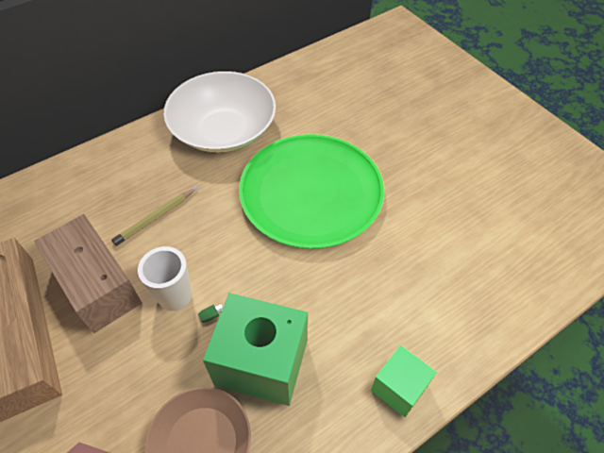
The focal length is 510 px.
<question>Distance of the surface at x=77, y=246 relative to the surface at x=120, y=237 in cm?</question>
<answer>6.7</answer>
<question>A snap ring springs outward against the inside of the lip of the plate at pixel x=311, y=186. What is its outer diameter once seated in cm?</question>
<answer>18.0</answer>
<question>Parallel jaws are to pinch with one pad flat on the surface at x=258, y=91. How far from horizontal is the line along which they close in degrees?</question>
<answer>32</answer>
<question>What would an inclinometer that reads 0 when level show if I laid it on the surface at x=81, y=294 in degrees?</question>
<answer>0</answer>
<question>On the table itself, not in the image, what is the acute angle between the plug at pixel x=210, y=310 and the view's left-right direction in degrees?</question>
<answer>30</answer>
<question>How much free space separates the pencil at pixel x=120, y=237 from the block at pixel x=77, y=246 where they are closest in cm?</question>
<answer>1.1</answer>
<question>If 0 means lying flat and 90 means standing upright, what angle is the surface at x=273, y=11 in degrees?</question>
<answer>90</answer>
